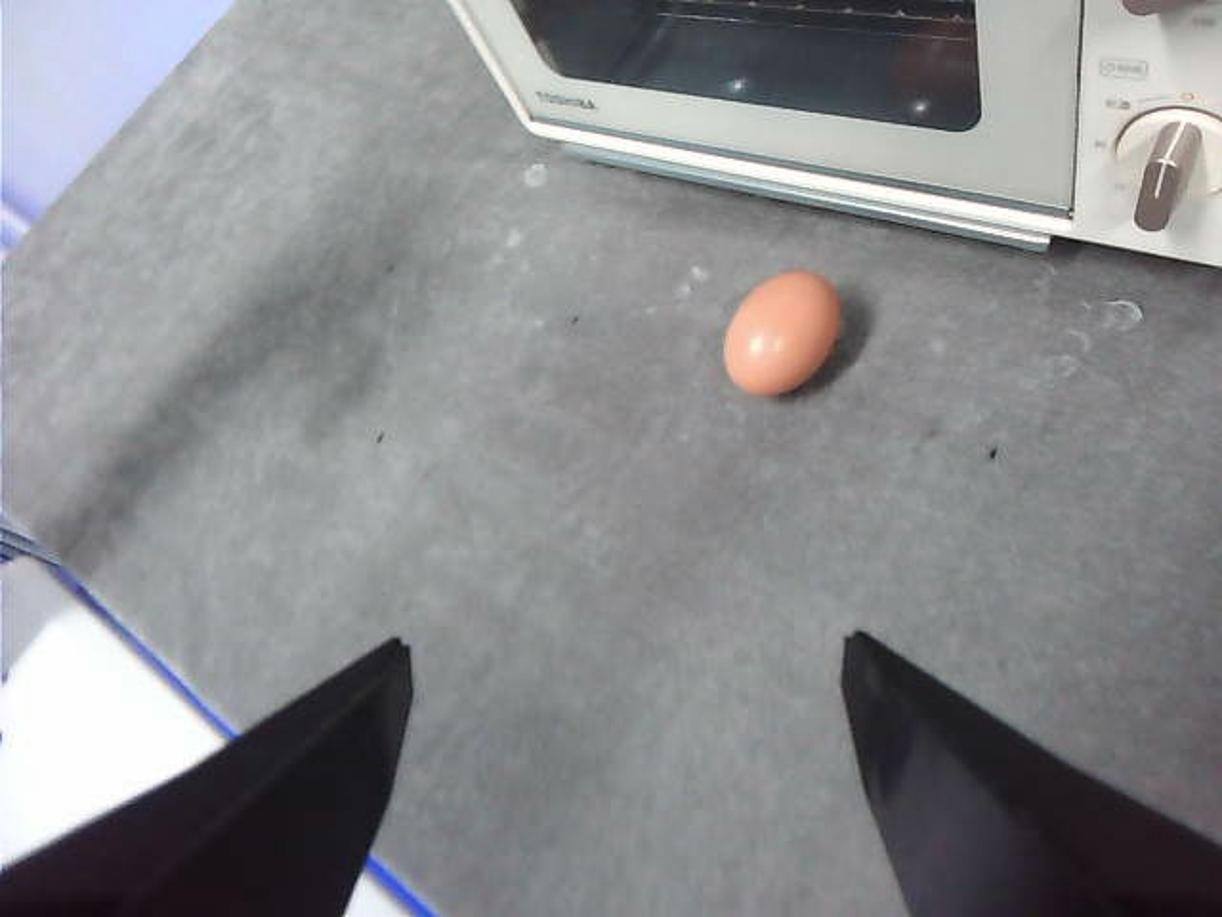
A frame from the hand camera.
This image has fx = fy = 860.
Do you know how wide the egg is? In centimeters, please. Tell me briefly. The true width of the egg is 4.3cm.
